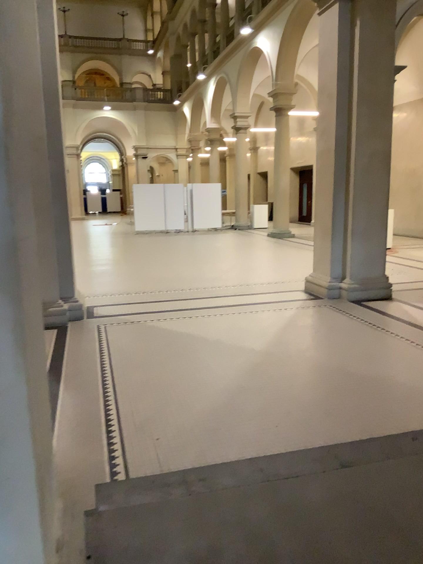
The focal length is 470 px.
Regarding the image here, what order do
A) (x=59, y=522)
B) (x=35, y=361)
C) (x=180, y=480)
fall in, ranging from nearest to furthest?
(x=35, y=361) < (x=59, y=522) < (x=180, y=480)

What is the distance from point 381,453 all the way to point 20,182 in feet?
8.05

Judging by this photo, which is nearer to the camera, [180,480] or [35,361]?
[35,361]

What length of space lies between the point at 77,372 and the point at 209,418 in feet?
4.75

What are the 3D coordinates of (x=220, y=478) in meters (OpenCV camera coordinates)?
(0.05, 1.08, 2.50)

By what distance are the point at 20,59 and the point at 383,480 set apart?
2.50 meters

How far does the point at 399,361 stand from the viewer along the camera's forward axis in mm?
4168

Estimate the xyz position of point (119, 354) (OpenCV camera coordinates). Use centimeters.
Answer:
(-88, 75, 446)

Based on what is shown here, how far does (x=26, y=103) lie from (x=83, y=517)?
74.3 inches

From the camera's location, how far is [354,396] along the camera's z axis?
344cm

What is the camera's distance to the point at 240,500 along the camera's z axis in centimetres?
232

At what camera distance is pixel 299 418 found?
3.12 m

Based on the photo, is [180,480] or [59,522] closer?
[59,522]

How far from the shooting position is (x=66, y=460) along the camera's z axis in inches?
106

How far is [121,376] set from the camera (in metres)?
3.88

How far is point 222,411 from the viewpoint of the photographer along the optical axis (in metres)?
3.23

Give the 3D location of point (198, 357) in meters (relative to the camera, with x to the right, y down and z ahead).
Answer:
(-0.11, 0.75, 4.34)

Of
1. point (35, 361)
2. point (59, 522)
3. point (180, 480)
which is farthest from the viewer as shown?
point (180, 480)

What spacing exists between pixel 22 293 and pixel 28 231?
0.17m

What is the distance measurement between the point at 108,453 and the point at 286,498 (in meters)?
1.07

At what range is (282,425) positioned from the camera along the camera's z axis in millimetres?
3027

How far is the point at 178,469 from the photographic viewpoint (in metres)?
2.58
